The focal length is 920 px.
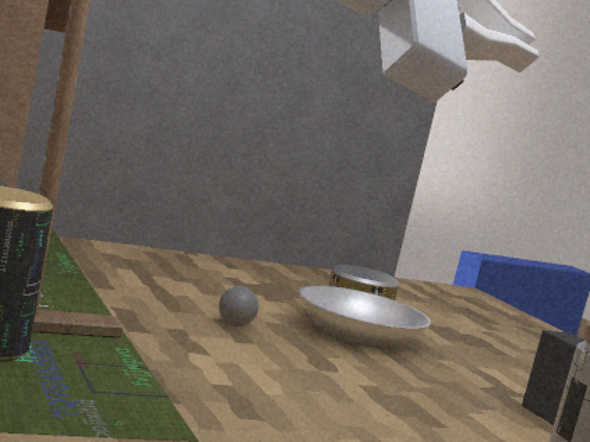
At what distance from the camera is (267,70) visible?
1.461 m

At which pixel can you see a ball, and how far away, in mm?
[239,306], 890 mm

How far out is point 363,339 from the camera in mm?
919

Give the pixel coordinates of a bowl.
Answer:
[364,311]

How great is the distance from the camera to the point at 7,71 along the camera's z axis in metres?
0.892

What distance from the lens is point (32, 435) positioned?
0.559 m

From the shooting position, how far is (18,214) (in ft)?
2.117

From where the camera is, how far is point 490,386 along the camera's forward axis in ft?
2.948

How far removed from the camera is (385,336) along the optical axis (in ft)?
2.993
